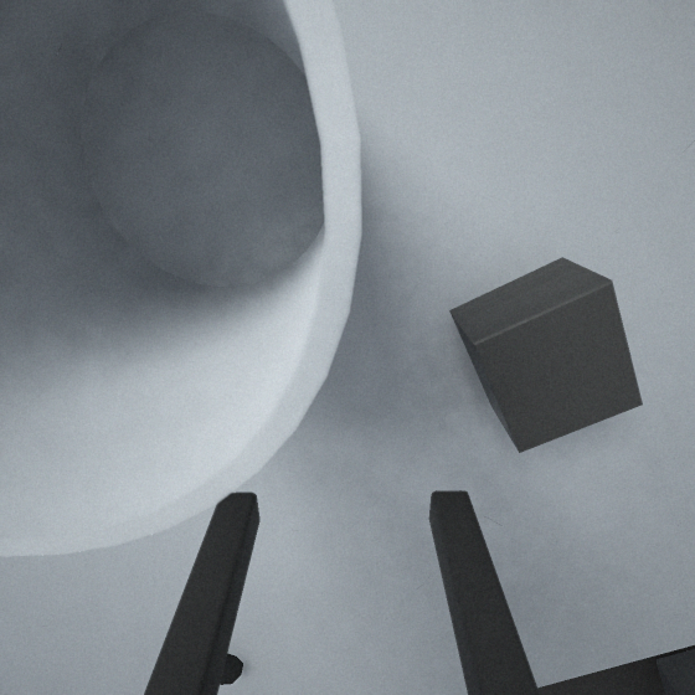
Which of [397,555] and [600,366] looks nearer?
[600,366]

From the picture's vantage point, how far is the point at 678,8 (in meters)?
0.115

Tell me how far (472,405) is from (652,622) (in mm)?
191

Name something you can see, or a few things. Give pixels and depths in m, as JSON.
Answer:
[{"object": "block", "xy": [550, 353], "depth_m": 0.126}, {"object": "mug", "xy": [164, 253], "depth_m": 0.137}]

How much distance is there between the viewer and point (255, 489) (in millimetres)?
187

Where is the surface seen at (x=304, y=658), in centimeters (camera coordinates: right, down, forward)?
(-2.5, 18.3, 24.3)

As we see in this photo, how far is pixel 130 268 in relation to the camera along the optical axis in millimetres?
127

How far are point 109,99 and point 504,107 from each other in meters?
0.116

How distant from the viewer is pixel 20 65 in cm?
9.1

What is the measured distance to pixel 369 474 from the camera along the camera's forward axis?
0.606 ft

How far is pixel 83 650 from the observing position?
236 mm

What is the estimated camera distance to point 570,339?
0.125 metres

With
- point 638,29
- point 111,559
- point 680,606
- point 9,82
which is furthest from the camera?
point 680,606

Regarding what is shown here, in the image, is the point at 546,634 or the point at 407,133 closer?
the point at 407,133

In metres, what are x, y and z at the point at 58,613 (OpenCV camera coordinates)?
(-0.155, 0.143, 0.222)

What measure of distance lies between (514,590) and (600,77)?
232 mm

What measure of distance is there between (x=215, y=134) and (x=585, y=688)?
2.741 meters

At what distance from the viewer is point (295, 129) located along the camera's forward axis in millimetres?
123
